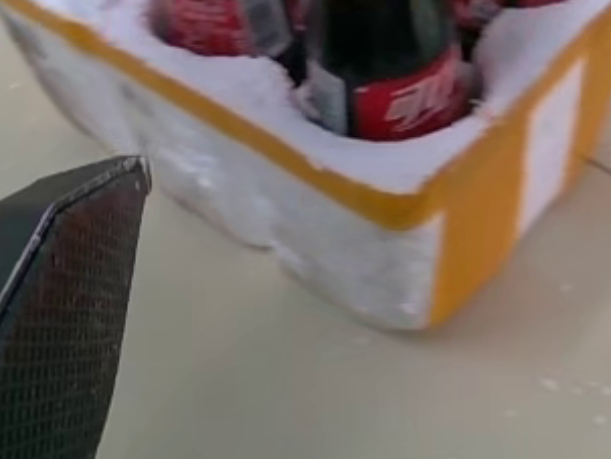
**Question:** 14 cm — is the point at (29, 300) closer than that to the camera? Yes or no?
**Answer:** yes

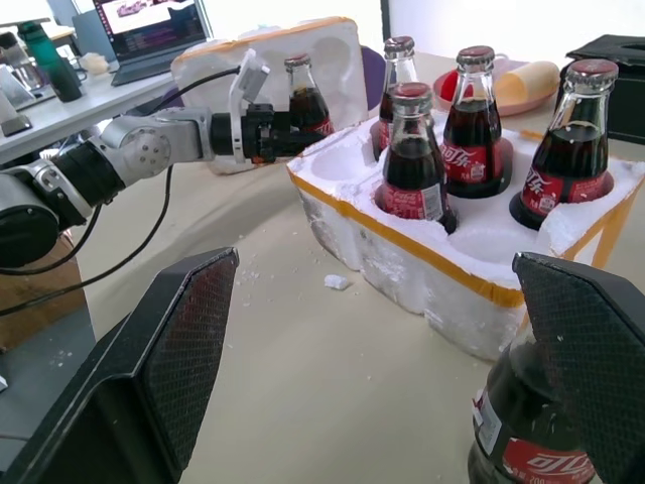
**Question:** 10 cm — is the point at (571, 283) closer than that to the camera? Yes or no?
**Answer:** yes

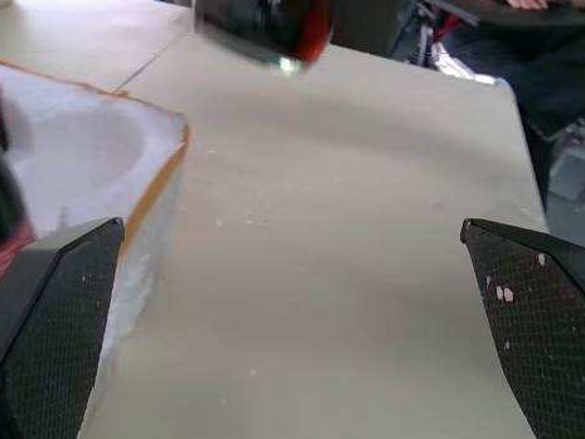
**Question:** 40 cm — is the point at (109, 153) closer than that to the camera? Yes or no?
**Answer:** yes

